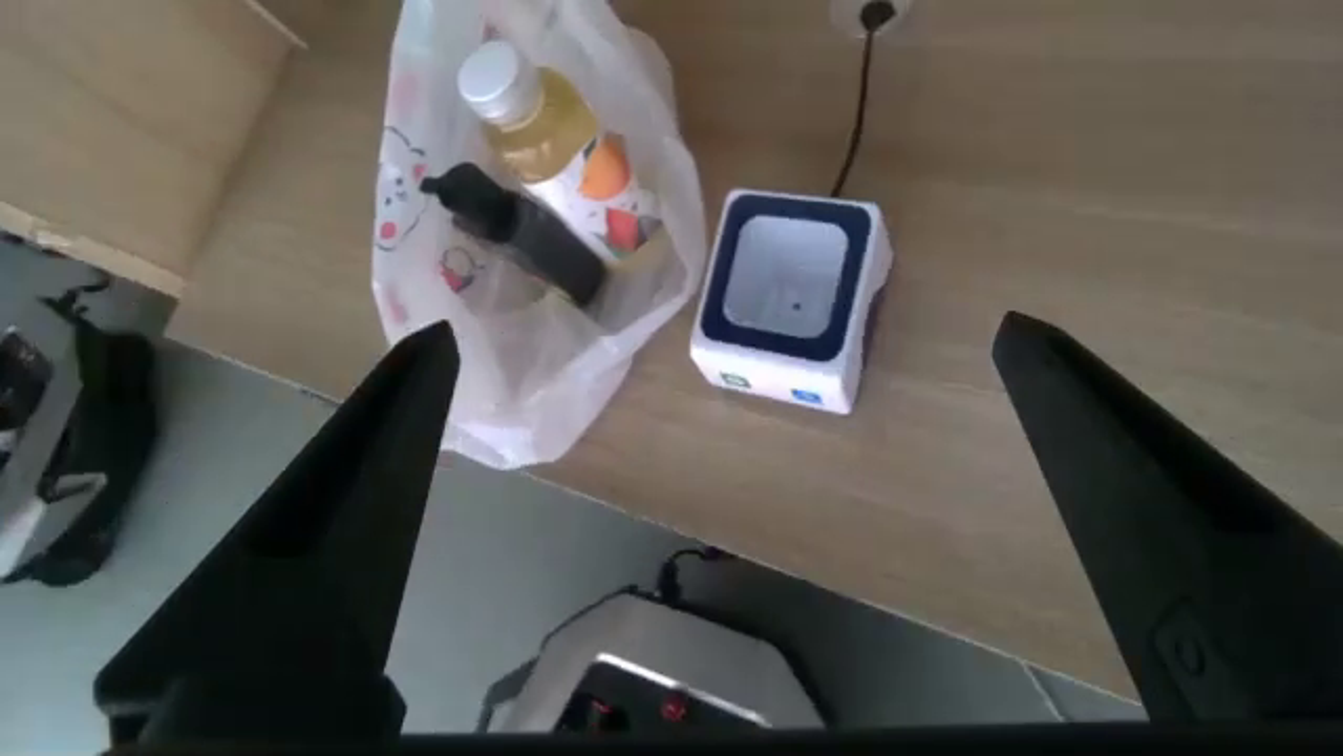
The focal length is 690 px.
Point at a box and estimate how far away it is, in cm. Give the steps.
Position in the image: (800, 265)
Endpoints: (768, 396), (817, 198)
Size in the image = sqrt((817 - 768)^2 + (396 - 198)^2) = 204 px
Physical size ≈ 11.7 cm
Depth = focal length * physical size / size in the image = 690 * 11.7 / 204 = 39.6 cm
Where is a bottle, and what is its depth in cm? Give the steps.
Position in the image: (548, 137)
Endpoints: (523, 182), (593, 116)
Size in the image = sqrt((593 - 523)^2 + (182 - 116)^2) = 96 px
Physical size ≈ 5.5 cm
Depth = focal length * physical size / size in the image = 690 * 5.5 / 96 = 39.5 cm
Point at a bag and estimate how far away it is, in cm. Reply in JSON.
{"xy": [441, 286], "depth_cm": 46.8}
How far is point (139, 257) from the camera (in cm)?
66.8
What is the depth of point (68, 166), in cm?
59.8
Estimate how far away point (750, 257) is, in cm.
40.0
